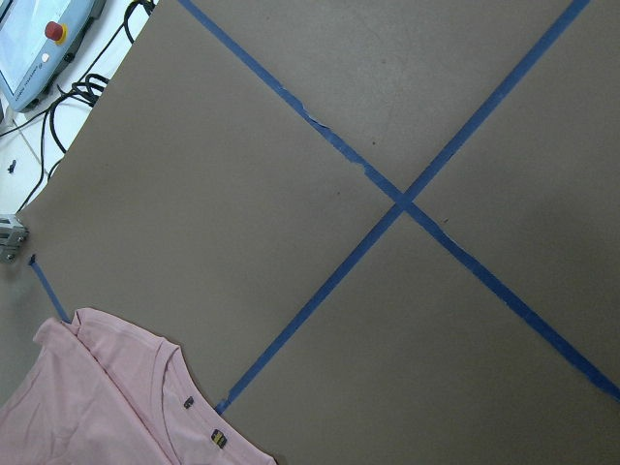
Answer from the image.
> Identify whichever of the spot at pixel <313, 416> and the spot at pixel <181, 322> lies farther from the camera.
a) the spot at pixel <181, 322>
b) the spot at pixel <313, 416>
a
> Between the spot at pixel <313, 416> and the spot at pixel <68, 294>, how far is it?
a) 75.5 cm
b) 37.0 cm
b
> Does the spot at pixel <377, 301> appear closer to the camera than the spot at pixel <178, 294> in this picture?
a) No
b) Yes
b
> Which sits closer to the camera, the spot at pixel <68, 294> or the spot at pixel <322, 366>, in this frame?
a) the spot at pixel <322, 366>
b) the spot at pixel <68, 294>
a
